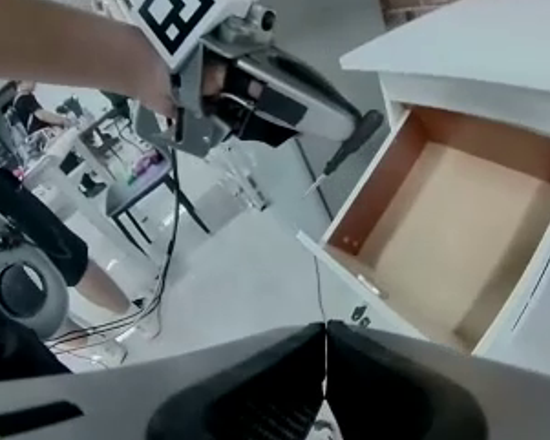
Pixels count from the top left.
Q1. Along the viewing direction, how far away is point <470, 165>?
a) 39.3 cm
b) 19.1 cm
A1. a

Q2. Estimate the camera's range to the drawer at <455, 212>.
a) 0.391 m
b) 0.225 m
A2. a

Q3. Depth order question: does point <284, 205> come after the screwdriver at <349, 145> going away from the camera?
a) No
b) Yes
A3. b

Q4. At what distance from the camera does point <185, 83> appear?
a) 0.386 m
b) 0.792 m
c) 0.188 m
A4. c

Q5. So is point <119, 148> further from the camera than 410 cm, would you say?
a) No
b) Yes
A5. a

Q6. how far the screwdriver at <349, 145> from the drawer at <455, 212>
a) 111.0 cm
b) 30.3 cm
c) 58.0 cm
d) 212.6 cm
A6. b

